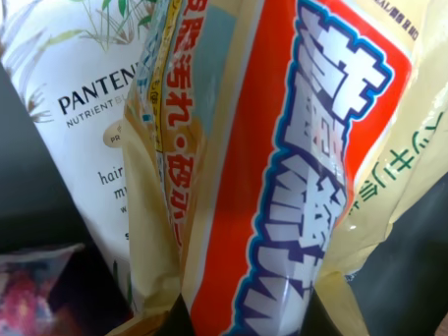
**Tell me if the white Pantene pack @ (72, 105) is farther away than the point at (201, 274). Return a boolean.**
true

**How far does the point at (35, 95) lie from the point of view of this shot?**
approximately 12.6 centimeters

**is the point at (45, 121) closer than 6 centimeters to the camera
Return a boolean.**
false

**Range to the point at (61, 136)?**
approximately 12.9 centimeters

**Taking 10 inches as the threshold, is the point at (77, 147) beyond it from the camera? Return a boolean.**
false

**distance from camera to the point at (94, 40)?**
approximately 12.2 centimeters

